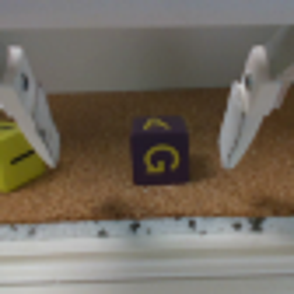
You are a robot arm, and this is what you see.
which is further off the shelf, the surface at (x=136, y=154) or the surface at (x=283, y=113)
It's the surface at (x=136, y=154).

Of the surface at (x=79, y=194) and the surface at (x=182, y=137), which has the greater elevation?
The surface at (x=182, y=137) is higher.

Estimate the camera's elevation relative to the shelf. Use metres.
It's 0.11 meters up.

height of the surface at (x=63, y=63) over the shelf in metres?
Its height is 0.03 meters.

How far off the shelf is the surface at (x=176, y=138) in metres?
Its height is 0.03 meters.

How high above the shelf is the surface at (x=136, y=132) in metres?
Its height is 0.04 meters.

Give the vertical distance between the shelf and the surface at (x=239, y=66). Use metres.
It's 0.02 meters up.

